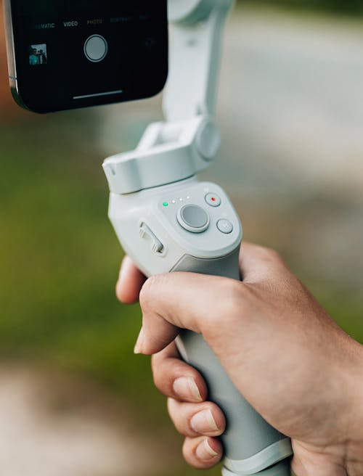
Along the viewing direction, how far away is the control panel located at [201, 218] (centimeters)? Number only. 47.7
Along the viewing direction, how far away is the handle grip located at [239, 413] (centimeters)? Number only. 48.7
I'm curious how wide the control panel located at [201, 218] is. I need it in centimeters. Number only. 4.2
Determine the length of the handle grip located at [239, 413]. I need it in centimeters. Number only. 11.1
